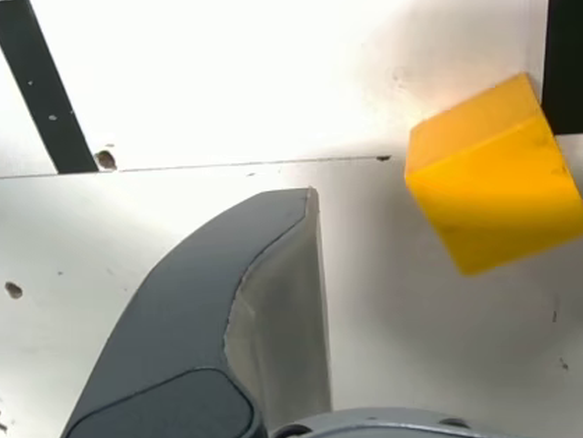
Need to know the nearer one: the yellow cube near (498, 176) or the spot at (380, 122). The yellow cube near (498, 176)
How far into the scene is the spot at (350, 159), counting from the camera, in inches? Approximately 7.9 inches
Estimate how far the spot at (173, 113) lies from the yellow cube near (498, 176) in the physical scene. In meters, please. Approximately 0.120 meters
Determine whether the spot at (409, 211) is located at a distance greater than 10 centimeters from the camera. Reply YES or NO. YES
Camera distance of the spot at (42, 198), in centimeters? Approximately 24.3 centimeters
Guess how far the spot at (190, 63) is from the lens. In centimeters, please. Approximately 19.5 centimeters
